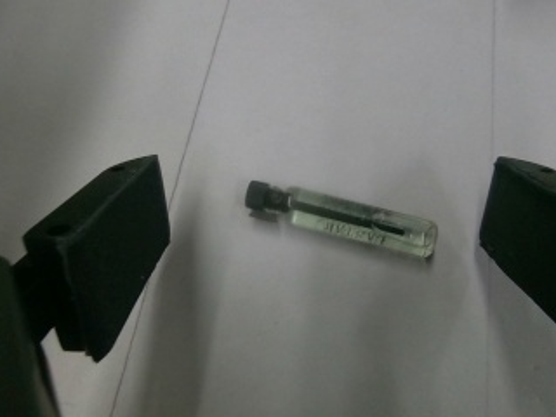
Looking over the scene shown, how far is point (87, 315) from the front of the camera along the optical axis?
0.070 meters

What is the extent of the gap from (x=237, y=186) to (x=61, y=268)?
0.055m

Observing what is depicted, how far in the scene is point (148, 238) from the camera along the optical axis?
87 millimetres

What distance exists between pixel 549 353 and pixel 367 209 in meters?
0.062

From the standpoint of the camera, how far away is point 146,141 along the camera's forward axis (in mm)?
117

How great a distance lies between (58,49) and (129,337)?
3.79 inches

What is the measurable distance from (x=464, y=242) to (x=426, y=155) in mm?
29

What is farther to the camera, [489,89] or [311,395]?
[489,89]

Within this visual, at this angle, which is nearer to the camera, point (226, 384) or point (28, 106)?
point (226, 384)

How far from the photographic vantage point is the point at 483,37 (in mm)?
126

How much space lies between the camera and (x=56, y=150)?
0.117 meters

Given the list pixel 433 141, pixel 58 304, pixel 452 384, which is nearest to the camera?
pixel 58 304

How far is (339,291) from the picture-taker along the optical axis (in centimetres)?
10.2

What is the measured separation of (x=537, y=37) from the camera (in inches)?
4.96

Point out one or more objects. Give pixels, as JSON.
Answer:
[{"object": "small clear glass vial", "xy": [341, 223]}]

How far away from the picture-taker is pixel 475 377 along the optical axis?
0.095 m

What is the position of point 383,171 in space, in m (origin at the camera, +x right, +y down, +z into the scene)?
(0.032, -0.011, 0.112)

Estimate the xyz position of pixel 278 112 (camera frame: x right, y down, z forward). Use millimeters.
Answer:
(0, -30, 119)
